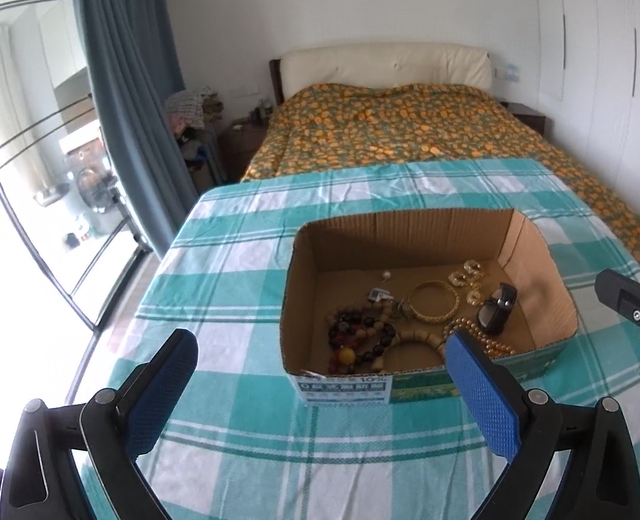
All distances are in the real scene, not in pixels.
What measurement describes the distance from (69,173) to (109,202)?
62.2 cm

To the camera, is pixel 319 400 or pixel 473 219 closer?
pixel 319 400

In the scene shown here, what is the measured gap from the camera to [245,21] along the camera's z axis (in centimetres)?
172.3

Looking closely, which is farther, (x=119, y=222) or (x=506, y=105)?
(x=506, y=105)

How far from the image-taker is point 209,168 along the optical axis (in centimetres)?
212.6

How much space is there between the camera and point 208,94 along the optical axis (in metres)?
2.00

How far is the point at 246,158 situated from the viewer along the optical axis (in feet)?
7.49

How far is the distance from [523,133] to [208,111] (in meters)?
2.24

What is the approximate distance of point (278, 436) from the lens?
10.49 inches

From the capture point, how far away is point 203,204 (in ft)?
2.16

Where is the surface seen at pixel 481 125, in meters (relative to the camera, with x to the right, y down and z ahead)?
(1.020, -0.832, 1.551)

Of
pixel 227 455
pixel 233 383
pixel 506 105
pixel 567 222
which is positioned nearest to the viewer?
pixel 227 455

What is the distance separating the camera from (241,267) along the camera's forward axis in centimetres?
47.0

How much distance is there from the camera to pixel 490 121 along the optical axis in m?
1.59

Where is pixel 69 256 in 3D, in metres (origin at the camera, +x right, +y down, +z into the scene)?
(-2.311, -0.003, 2.056)

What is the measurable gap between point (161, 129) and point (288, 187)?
4.556 ft

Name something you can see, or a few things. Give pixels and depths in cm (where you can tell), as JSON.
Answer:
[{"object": "wooden bead bracelet", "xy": [414, 338]}, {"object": "gold bangle", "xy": [434, 301]}, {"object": "pearl strand", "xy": [482, 338]}, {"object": "open cardboard box", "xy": [540, 260], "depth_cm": 28.6}, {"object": "black watch", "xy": [497, 309], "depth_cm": 27.1}, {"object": "blue curtain", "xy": [123, 71], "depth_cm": 114.1}]

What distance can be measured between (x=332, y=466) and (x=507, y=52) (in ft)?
9.59
